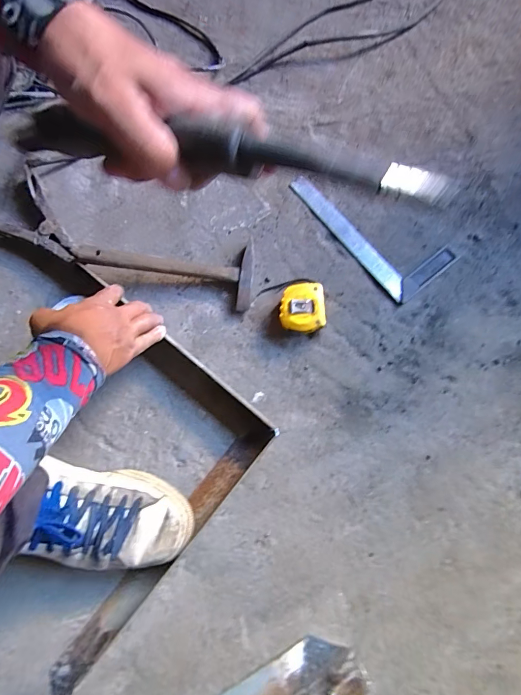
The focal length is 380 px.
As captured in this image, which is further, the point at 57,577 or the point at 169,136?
the point at 57,577

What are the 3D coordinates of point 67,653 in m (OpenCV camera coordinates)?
(-0.220, 0.348, 0.478)

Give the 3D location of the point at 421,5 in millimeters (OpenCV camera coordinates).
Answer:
(280, -597, 591)

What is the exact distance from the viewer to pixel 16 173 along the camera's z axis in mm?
586

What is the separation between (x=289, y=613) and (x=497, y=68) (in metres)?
0.857

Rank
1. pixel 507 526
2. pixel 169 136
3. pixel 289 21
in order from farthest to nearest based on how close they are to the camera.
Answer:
pixel 289 21, pixel 507 526, pixel 169 136

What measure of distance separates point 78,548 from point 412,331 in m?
0.474

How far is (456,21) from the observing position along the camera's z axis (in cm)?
58.6

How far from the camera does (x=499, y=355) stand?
495mm

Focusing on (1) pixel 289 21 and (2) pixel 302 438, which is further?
(1) pixel 289 21

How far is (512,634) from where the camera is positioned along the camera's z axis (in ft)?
1.497

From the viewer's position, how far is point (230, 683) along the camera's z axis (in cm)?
46.5

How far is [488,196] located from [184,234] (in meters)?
0.461

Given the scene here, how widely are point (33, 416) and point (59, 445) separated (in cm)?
26.4

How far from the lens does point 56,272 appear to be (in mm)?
559

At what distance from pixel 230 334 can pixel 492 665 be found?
50.0 centimetres

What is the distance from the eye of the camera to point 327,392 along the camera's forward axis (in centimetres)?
50.5

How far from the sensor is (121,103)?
0.195 m

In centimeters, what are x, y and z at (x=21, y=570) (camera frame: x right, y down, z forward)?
(-28.7, 26.6, 49.7)

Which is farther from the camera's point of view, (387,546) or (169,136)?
(387,546)

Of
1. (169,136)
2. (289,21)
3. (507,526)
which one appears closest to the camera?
(169,136)

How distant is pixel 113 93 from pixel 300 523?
0.477m

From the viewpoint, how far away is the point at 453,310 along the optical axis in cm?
51.1
